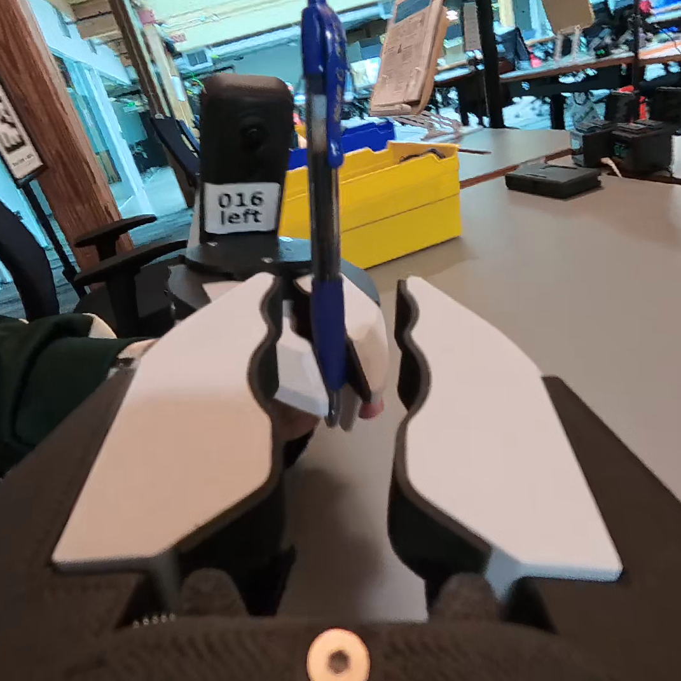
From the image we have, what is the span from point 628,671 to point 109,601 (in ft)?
0.188

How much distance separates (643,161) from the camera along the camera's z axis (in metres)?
0.616

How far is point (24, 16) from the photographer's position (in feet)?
4.920

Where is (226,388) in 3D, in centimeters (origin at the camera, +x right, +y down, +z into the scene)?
(-2.0, 0.8, 9.1)

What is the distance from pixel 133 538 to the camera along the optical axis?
6.7 cm

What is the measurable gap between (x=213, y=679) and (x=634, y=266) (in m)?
0.457

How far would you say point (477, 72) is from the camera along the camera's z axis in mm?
4035

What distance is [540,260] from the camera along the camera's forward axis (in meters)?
0.477

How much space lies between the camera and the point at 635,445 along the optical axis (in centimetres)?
25.6

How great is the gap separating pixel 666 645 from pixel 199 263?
0.221 metres

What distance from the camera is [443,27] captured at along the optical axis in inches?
43.49

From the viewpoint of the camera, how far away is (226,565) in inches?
2.86

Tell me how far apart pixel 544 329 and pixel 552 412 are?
12.01 inches

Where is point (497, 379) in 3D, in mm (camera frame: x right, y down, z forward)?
(29, 7, 95)

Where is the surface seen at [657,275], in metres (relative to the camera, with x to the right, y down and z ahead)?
(0.247, -0.052, 0.396)

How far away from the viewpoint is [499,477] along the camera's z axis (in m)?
0.076
